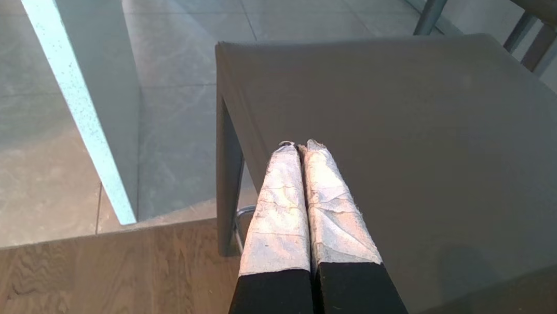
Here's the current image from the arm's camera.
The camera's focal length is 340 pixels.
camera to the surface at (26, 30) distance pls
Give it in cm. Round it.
147 cm

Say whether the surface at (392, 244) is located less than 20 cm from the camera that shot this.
No

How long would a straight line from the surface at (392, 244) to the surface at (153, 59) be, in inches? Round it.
55 in

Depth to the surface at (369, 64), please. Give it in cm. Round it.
44 cm

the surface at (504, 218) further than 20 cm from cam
Yes

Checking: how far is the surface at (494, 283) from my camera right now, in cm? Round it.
25 cm

